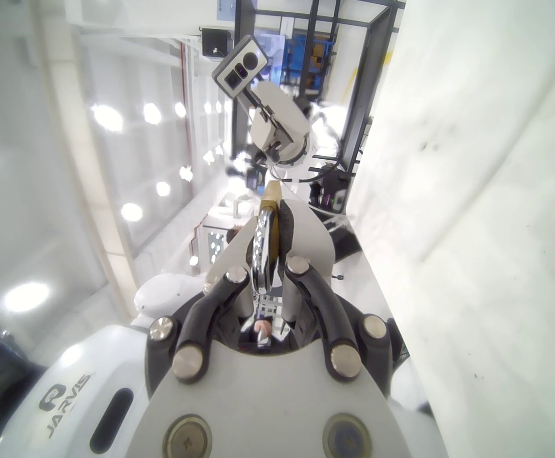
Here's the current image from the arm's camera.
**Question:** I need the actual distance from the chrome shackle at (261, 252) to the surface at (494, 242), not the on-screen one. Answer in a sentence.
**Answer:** The distance is about 20.4 cm.

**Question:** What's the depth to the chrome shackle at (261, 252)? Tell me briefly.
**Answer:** Estimated at 10.0 cm.

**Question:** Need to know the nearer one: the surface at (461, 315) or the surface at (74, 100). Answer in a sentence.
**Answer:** Pretty sure it's the surface at (461, 315).

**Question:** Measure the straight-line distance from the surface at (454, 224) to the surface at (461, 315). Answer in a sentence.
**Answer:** I get 9.0 cm.

